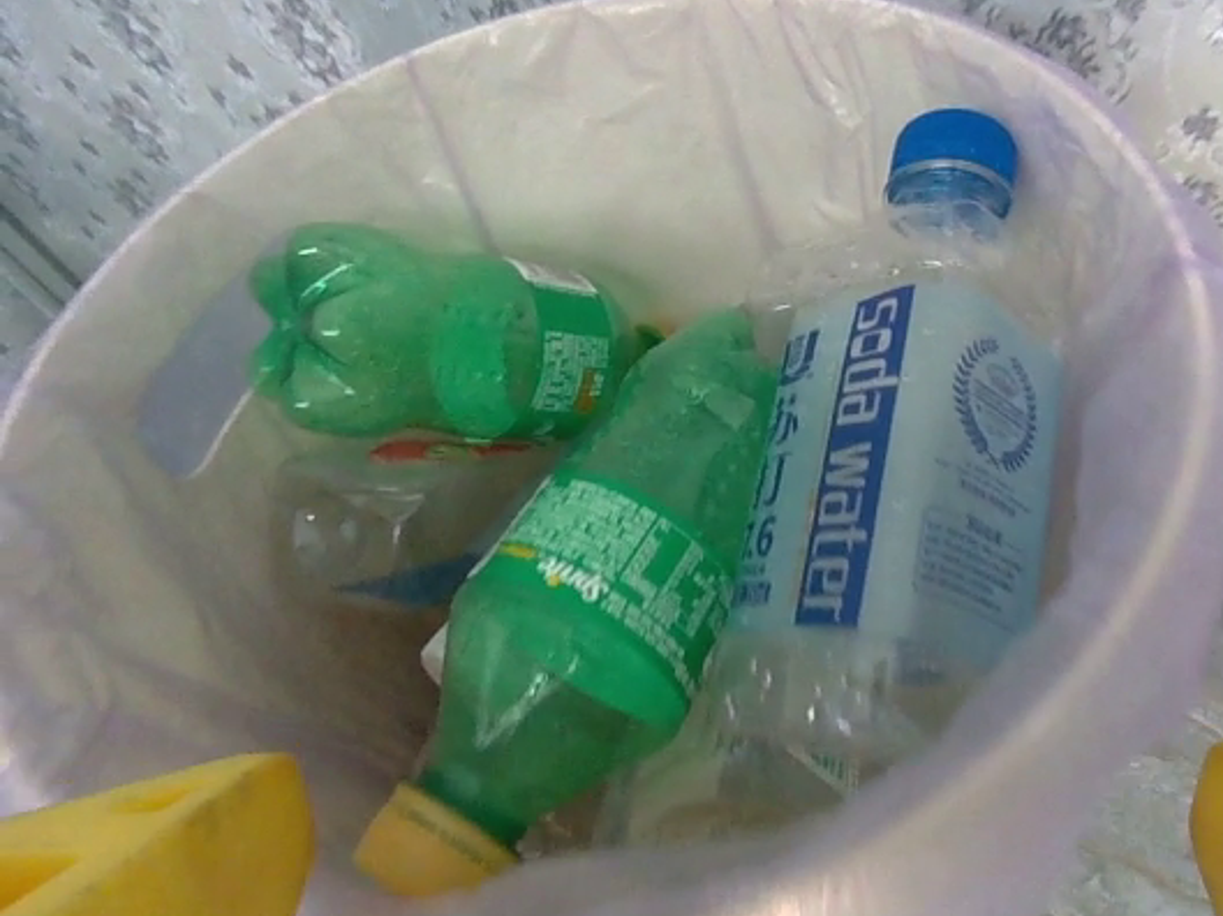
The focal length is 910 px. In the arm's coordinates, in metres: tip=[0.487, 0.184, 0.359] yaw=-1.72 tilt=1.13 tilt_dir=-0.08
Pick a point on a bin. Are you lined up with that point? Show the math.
Bin: at (671, 133)
Spot straight below the gripper: (792, 881)
Error right in the image ≈ -0.031 m
Error up in the image ≈ 0.226 m
Image right, in the arm's axes = (cos(yaw), sin(yaw)) = (cos(-1.72), sin(-1.72)) = (-0.149, -0.989)
Image up, in the arm's axes = (-sin(yaw), cos(yaw)) = (0.989, -0.149)
Move = error right × image right + error up × image up = -0.031 × (-0.149, -0.989) + 0.226 × (0.989, -0.149) = (0.228, -0.003) m
Target = tip + move = (0.487, 0.184) + (0.228, -0.003) = (0.715, 0.181) m
Distance to move = √(0.228² + (-0.003)²) = 0.228 m
Lined up (within 0.02 m)? 0.228 ≥ 0.02, so no
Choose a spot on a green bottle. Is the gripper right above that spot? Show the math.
Green bottle: at (394, 336)
Spot straight below the gripper: (792, 881)
Error right in the image ≈ -0.108 m
Error up in the image ≈ 0.153 m
Image right, in the arm's axes = (cos(yaw), sin(yaw)) = (cos(-1.72), sin(-1.72)) = (-0.149, -0.989)
Image up, in the arm's axes = (-sin(yaw), cos(yaw)) = (0.989, -0.149)
Move = error right × image right + error up × image up = -0.108 × (-0.149, -0.989) + 0.153 × (0.989, -0.149) = (0.167, 0.084) m
Target = tip + move = (0.487, 0.184) + (0.167, 0.084) = (0.654, 0.268) m
Distance to move = √(0.167² + 0.084²) = 0.187 m
Lined up (within 0.02 m)? 0.187 ≥ 0.02, so no
